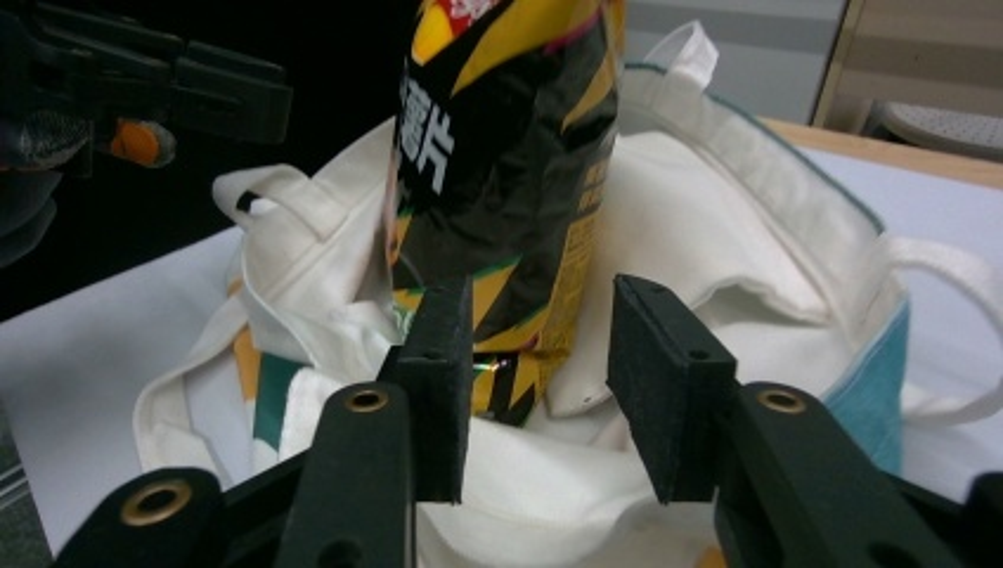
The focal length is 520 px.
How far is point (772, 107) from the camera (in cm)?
134.6
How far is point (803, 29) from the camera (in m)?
1.216
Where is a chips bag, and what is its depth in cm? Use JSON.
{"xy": [507, 119], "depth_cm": 15.3}
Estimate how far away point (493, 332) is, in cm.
19.1
